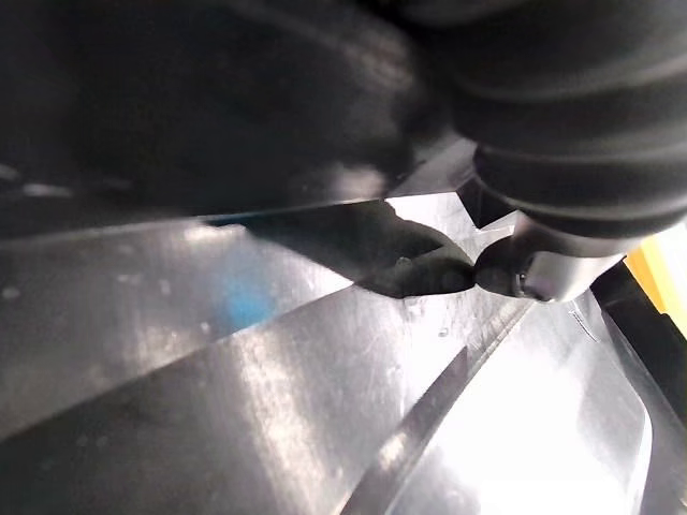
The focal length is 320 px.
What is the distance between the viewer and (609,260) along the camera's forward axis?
0.334ft

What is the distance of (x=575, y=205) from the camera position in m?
0.075

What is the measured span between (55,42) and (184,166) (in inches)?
1.03

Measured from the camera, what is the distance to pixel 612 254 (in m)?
0.090

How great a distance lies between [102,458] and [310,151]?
0.229 ft

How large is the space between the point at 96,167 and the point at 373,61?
4.9 cm

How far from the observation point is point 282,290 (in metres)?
0.089

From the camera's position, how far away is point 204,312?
7.4cm

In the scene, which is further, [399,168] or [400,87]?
[399,168]

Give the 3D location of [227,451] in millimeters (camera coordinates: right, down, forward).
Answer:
(-29, 43, 75)

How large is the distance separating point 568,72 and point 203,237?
77 millimetres

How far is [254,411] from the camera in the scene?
0.079 metres

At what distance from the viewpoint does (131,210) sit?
0.065 meters

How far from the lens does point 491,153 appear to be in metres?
0.083

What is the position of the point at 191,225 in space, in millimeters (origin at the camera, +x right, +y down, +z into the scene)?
(-37, -10, 76)

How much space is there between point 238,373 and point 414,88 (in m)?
0.074

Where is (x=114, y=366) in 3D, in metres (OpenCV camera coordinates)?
(-0.044, 0.019, 0.061)

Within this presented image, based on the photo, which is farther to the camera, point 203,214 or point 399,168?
point 399,168

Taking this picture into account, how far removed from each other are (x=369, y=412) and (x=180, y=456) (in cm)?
5.3

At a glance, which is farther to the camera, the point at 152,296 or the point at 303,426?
the point at 303,426

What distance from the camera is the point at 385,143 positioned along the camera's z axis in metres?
0.081
